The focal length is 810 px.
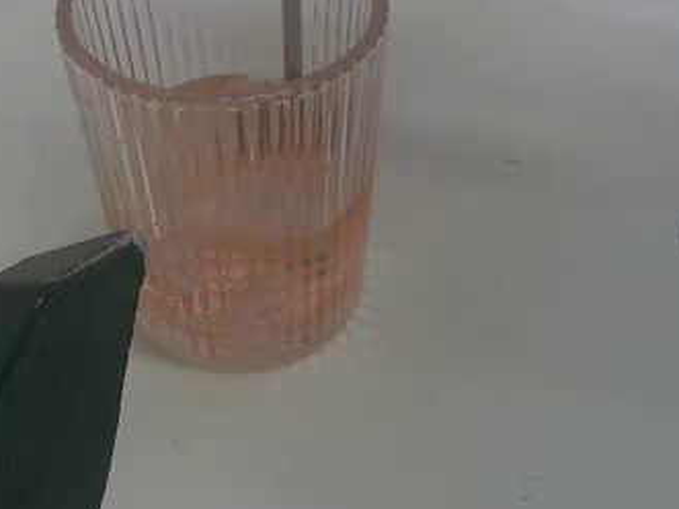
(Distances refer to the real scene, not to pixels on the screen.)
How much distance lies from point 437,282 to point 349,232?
0.047 metres

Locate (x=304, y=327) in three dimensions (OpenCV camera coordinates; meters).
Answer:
(-0.009, 0.018, 0.206)

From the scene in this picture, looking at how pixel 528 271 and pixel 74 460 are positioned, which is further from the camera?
pixel 528 271

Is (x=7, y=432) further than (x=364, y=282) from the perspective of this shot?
No

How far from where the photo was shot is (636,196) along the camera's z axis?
0.258 m

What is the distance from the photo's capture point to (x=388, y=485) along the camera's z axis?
199 mm

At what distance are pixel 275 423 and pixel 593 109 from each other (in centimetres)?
16.0

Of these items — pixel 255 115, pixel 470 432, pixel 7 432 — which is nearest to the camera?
pixel 7 432

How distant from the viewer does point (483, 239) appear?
245 millimetres

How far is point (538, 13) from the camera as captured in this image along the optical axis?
12.64 inches

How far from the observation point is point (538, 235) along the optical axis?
9.72 inches

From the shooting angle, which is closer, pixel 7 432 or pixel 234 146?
pixel 7 432

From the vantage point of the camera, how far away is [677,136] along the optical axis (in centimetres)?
27.6

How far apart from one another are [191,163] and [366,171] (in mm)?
50

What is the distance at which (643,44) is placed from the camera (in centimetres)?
30.9

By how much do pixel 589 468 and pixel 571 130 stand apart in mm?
123

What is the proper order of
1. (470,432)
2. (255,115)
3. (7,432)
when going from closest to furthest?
(7,432)
(255,115)
(470,432)

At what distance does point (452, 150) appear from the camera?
0.887ft

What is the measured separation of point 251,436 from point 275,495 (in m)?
0.016

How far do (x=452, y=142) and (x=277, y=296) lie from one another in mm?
108

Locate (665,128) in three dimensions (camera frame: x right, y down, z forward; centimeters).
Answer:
(11.4, -4.4, 27.9)

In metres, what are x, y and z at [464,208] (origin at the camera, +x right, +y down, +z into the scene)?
(0.039, -0.015, 0.254)

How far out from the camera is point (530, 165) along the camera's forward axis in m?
0.266
